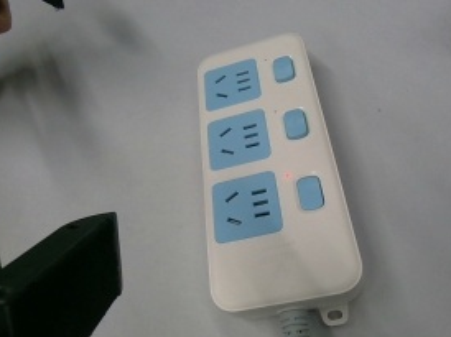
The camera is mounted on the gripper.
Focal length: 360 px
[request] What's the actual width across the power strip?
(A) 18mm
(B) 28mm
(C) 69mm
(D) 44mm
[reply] C
